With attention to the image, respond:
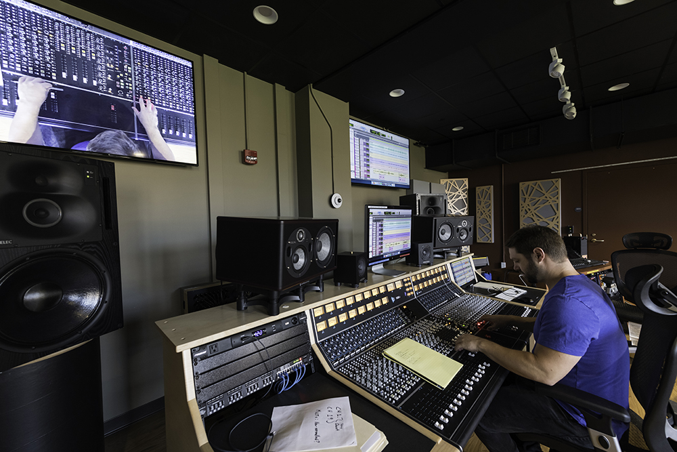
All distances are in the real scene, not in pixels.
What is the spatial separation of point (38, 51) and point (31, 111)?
1.05ft

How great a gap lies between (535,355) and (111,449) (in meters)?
2.28

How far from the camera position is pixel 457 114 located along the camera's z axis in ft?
11.0

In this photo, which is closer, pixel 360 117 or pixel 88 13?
pixel 88 13

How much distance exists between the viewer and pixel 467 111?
3.27 metres

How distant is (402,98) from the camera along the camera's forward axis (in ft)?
9.29

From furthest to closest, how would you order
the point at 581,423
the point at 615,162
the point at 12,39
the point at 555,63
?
the point at 615,162, the point at 555,63, the point at 12,39, the point at 581,423

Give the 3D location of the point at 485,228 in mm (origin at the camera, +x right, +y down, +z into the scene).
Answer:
(2790, 52, 4973)

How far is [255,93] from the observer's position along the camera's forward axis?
229 cm

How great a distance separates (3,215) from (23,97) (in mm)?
972

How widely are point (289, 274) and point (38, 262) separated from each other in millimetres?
821

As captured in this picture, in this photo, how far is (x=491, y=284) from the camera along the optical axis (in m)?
2.38

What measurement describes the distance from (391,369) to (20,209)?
138cm

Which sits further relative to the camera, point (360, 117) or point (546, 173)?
point (546, 173)

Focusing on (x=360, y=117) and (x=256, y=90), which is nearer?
(x=256, y=90)

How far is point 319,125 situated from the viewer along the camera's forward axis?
2.51 meters

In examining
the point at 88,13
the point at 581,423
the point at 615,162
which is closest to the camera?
the point at 581,423

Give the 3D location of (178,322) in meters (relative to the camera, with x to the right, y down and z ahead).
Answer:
(-0.59, 0.36, 0.97)

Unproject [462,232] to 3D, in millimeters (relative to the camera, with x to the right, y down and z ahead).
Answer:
(1153, 63, 2438)

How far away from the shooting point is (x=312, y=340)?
1089 millimetres

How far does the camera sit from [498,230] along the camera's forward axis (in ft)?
16.0

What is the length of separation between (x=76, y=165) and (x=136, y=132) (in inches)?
33.3

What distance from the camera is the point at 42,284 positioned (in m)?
0.89
